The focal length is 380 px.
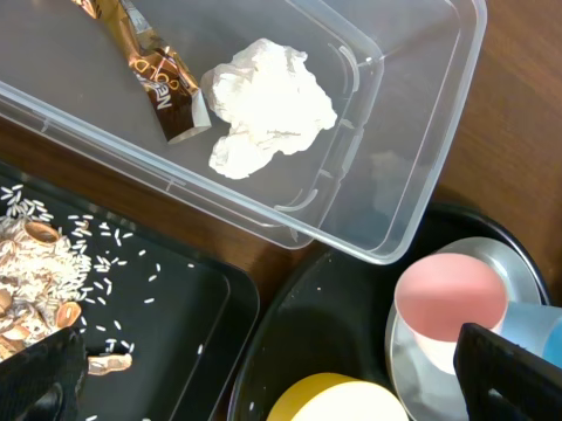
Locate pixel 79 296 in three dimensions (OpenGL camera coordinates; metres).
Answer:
(-0.133, -0.057, -0.246)

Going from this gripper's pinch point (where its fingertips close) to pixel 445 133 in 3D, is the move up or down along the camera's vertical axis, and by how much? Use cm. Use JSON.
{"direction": "up", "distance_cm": 8.0}

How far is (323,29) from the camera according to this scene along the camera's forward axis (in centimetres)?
31.4

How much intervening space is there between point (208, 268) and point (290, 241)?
6.7 centimetres

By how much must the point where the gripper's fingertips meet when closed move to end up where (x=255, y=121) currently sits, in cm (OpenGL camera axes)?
(-1.4, 9.3, -15.7)

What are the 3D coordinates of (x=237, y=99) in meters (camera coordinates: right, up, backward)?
(-0.029, 0.072, -0.248)

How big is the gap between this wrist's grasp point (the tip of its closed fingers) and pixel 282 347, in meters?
0.22

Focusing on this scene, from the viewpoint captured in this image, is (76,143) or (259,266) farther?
(259,266)

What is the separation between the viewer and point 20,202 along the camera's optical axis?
0.23m

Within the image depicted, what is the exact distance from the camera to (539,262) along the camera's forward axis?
0.42m

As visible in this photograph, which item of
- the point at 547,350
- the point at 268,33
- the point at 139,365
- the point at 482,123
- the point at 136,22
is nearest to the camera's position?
the point at 136,22

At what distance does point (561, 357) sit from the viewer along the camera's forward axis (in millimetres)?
324

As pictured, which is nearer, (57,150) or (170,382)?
(57,150)

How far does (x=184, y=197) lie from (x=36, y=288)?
0.11 meters

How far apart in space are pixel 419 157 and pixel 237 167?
120 millimetres

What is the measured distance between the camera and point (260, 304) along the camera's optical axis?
30.0cm

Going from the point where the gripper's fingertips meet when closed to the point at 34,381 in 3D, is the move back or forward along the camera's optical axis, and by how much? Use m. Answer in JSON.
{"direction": "back", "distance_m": 0.021}

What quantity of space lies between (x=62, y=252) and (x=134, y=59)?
0.13m

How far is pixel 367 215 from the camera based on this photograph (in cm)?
25.5

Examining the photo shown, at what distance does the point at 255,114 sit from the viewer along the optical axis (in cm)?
25.1

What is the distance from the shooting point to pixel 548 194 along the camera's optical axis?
16.89 inches

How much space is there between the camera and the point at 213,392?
0.920 ft

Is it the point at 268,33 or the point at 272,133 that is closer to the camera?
the point at 272,133

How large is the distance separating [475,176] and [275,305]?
0.25 meters

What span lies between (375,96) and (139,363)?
27.5 centimetres

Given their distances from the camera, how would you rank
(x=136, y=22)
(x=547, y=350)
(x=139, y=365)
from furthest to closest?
(x=547, y=350) > (x=139, y=365) > (x=136, y=22)

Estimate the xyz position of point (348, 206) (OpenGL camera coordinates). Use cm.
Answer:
(5.0, 0.3, -28.5)
